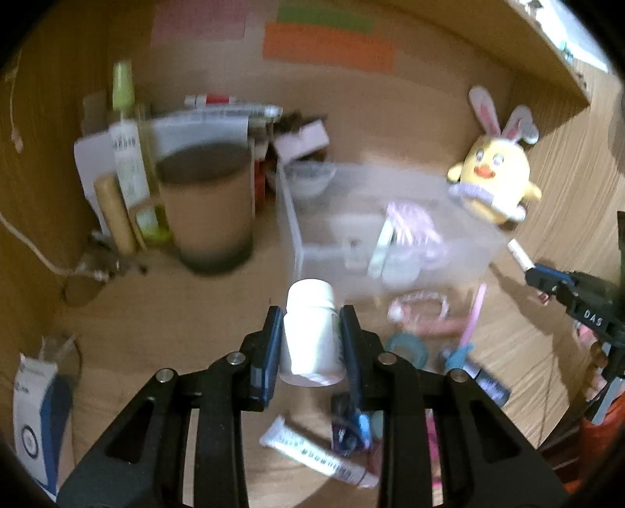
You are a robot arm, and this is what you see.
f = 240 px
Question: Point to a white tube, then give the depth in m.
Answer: (316, 455), 0.113m

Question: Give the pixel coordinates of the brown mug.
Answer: (207, 211)

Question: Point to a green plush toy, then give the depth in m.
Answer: Green plush toy not found

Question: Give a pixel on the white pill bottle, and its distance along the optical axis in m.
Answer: (311, 332), 0.098m

